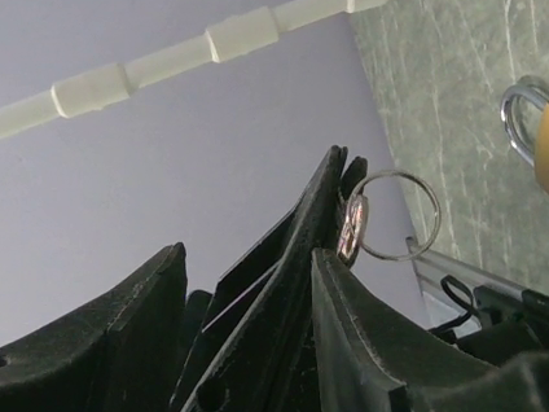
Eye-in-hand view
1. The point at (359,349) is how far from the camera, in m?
0.08m
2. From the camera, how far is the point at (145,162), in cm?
71cm
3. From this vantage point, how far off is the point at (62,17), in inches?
27in
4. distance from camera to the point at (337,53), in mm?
723mm
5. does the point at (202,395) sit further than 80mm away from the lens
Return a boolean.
true
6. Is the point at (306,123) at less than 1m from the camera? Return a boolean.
true
